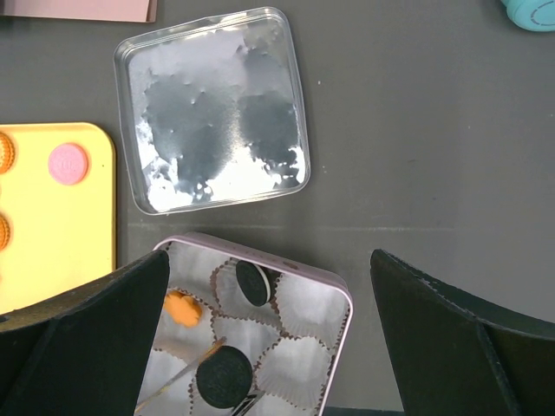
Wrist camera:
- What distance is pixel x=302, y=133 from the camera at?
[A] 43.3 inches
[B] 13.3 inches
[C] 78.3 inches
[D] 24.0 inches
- B
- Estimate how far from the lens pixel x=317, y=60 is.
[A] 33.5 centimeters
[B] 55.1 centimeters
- A
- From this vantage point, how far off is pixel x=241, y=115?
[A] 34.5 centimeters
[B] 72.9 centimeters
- A
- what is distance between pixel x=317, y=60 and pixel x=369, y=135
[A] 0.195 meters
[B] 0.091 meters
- B
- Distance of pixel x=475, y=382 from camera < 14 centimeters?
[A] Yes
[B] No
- A
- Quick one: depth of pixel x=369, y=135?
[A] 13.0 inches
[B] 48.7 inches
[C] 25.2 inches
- A
